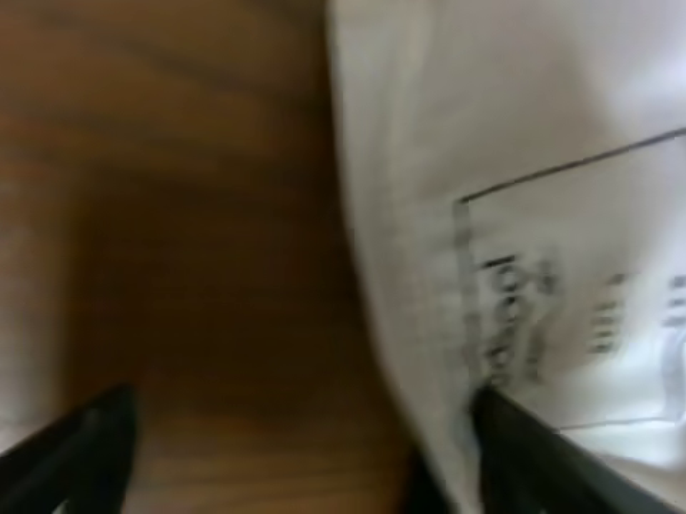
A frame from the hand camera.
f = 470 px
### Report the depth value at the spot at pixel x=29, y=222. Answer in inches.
3.5 inches.

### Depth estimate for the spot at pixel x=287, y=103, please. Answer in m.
0.110 meters.

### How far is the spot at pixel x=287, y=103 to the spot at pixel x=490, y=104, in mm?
52 millimeters.

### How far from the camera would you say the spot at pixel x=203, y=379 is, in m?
0.106 meters.

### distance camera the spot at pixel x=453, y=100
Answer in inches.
4.7 inches.

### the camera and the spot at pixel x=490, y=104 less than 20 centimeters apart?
Yes.

